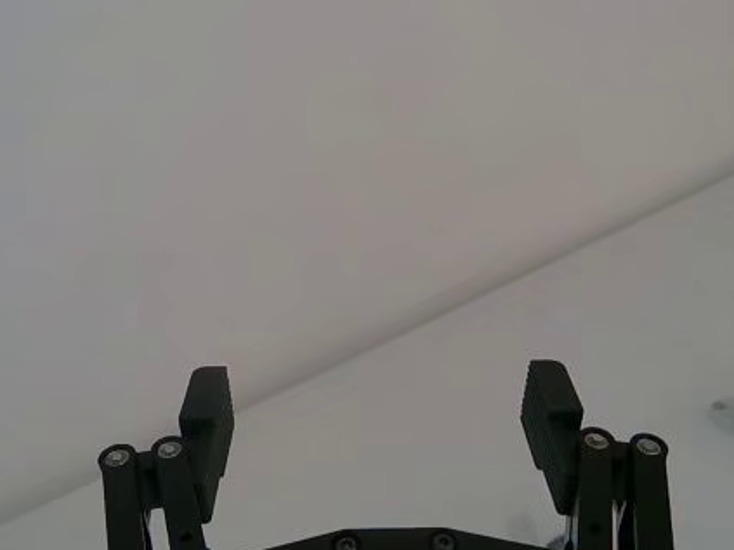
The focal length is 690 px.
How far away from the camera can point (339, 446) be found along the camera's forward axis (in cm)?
35.0

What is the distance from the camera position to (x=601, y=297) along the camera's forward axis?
44.4 centimetres

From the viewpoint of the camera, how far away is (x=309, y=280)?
1.370 ft

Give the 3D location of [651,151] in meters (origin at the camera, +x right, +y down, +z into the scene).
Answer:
(0.225, -0.097, 0.546)

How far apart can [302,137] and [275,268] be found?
0.076 m

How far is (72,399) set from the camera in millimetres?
366

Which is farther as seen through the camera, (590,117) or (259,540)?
(590,117)

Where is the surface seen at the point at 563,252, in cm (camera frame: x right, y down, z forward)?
(15.2, -1.7, 53.3)

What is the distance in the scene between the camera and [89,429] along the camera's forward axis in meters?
0.378

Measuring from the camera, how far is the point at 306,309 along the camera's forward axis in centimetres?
42.3

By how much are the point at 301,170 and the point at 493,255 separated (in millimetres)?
173

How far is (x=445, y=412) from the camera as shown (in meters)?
0.366

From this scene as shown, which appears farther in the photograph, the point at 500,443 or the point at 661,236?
the point at 661,236

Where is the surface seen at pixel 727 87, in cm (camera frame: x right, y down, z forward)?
(29.2, -15.1, 56.1)

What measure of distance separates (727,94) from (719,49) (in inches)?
1.71

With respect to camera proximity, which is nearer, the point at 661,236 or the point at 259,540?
the point at 259,540

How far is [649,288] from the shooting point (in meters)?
0.445

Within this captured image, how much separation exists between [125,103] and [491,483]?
249 millimetres

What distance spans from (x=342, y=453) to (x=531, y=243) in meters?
0.244

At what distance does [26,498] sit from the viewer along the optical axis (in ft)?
1.231

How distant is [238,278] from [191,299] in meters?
0.029
